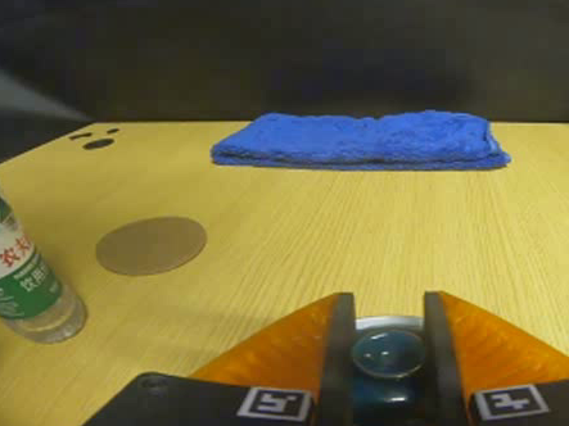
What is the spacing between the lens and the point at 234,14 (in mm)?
548

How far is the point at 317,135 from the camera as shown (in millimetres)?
537

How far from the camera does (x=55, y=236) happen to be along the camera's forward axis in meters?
0.368

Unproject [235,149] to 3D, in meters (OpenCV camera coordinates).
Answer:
(-0.064, -0.090, 0.520)

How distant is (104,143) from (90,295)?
44.0 centimetres

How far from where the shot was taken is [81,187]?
469mm

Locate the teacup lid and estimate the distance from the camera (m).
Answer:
(388, 357), 0.112 m

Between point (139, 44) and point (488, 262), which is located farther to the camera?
point (139, 44)

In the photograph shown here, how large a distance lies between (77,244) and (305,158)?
0.930 ft

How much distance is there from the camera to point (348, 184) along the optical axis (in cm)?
43.5

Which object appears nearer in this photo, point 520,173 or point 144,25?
point 520,173

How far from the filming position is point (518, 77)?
50.1cm

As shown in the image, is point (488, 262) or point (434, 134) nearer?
point (488, 262)

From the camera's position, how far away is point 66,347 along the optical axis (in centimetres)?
23.4

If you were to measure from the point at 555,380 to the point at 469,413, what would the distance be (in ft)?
0.083

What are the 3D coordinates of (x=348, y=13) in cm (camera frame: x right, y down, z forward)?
(7.9, -31.6, 50.7)

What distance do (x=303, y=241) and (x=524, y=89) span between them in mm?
448

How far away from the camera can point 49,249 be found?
1.143 ft
